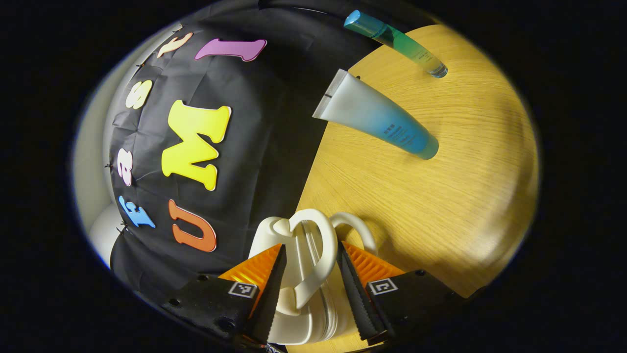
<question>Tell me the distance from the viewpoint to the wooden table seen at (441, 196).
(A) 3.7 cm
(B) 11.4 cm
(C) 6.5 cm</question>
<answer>(B)</answer>
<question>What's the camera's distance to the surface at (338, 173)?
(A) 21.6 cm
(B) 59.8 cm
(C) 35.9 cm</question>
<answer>(C)</answer>
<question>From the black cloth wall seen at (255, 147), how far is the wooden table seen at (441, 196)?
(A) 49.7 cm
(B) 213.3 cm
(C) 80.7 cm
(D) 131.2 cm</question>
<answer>(A)</answer>
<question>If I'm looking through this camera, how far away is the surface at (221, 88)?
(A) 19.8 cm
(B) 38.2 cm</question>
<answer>(B)</answer>
